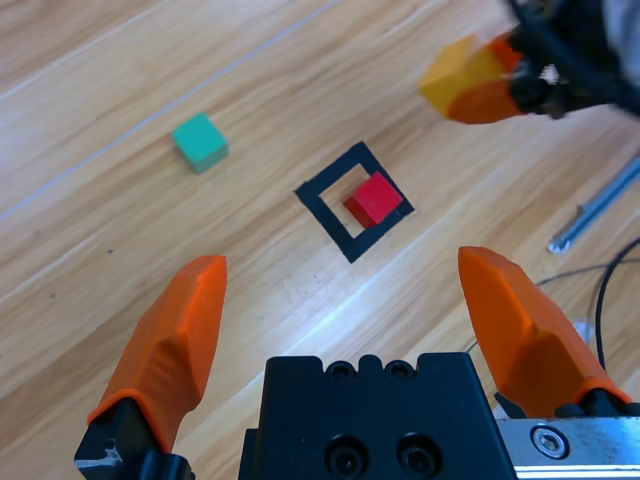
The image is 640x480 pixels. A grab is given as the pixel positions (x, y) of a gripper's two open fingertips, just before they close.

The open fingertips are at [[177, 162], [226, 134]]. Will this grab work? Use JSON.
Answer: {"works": true}

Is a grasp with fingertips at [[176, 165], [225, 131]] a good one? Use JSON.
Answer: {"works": true}

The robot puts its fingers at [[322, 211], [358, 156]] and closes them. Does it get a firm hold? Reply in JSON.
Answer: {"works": false, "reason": "slips"}

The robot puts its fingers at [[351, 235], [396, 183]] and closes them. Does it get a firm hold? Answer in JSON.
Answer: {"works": true}

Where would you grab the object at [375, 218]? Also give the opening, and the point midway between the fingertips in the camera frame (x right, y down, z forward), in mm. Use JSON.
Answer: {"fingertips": [[368, 173], [373, 232]], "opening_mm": 68, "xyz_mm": [58, -45, 442]}

